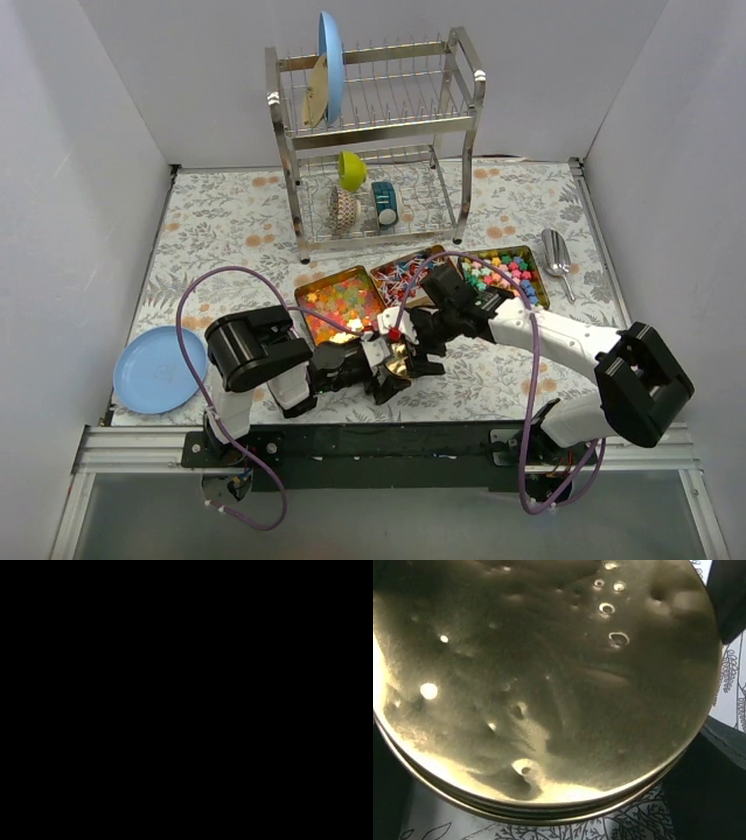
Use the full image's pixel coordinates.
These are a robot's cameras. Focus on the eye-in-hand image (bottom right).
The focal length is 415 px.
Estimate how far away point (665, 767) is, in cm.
8.1
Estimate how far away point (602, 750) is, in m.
0.080
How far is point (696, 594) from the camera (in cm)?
9.6
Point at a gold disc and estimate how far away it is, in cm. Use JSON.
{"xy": [539, 655], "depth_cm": 8.9}
